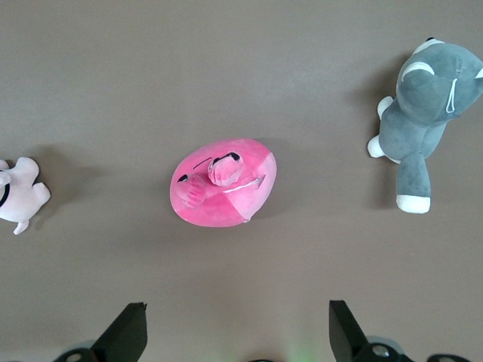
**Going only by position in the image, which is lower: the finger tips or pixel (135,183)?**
the finger tips

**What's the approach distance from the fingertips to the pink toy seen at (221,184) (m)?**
~0.264 m

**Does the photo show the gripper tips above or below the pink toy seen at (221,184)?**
below

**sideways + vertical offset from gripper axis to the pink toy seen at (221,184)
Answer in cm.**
3.6 cm left; 4.3 cm up

